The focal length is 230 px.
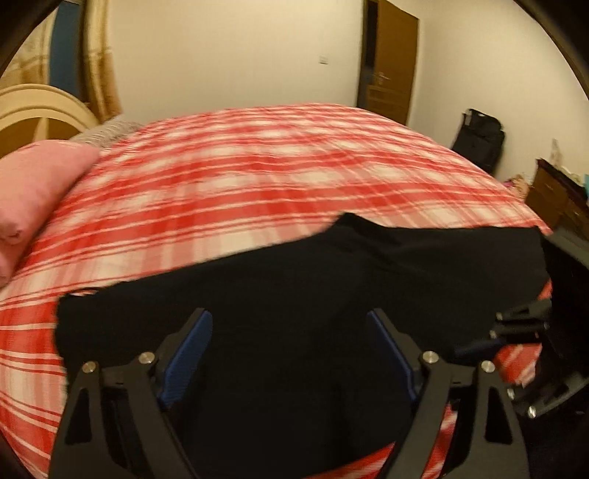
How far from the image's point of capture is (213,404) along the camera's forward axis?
0.12m

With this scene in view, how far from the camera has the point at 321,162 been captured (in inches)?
18.16

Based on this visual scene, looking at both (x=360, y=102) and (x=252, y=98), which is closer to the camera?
(x=252, y=98)

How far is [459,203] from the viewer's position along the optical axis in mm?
369

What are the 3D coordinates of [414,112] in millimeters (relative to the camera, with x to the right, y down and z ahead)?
(1690, -1852, 2255)

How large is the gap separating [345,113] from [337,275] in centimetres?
115.8

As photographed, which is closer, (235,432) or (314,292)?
(235,432)

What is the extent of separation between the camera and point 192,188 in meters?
0.36

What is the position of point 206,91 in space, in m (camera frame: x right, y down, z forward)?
(-0.755, -1.472, 1.592)

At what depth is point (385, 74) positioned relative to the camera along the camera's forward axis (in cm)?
171.5

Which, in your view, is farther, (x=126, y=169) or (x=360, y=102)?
(x=360, y=102)

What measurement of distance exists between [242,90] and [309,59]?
0.76 metres

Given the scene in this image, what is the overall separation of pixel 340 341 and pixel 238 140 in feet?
1.90

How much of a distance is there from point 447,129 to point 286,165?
8.694 ft

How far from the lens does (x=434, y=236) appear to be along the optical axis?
0.27 m

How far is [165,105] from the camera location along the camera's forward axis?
1.52 m

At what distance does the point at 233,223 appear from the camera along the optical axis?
284mm
